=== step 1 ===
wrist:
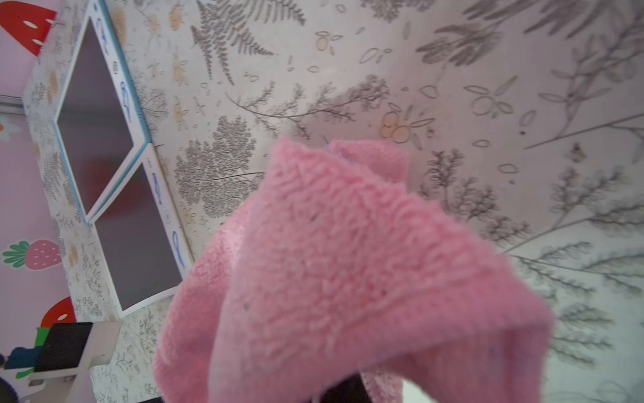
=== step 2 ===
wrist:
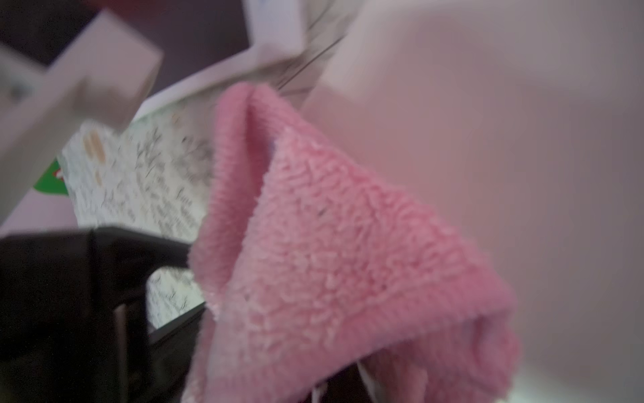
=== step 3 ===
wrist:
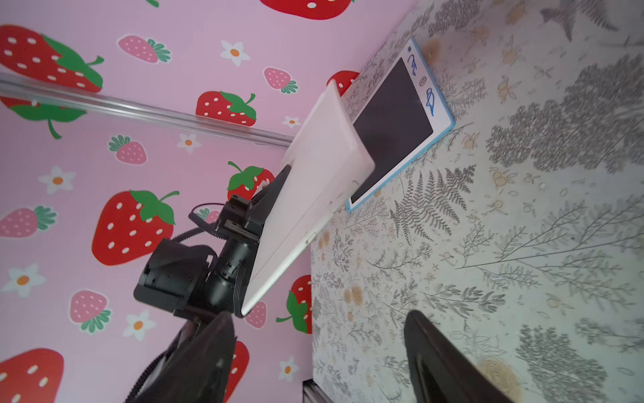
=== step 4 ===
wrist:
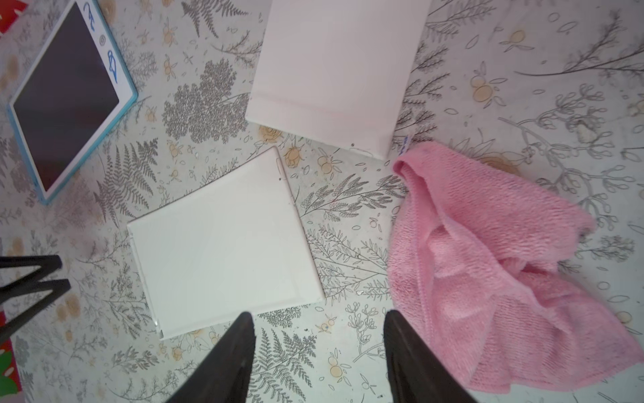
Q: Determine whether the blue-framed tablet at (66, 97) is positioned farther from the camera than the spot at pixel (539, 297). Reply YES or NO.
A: YES
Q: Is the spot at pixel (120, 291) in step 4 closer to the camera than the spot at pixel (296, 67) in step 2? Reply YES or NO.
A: NO
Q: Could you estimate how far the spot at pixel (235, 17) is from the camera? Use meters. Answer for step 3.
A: 0.445
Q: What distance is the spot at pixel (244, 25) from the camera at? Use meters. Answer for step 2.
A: 0.090
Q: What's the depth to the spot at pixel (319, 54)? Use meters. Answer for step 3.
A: 0.513
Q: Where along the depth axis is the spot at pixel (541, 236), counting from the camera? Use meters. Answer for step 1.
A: 0.103
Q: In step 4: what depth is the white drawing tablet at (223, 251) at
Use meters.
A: 0.248
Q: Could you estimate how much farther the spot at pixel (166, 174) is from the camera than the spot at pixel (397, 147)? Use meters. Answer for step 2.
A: 0.081
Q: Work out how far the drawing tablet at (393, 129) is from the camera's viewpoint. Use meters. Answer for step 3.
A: 0.428
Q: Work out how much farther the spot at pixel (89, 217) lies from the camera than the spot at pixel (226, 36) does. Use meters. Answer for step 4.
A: 0.062
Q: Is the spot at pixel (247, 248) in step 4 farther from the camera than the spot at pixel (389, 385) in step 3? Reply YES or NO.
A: NO
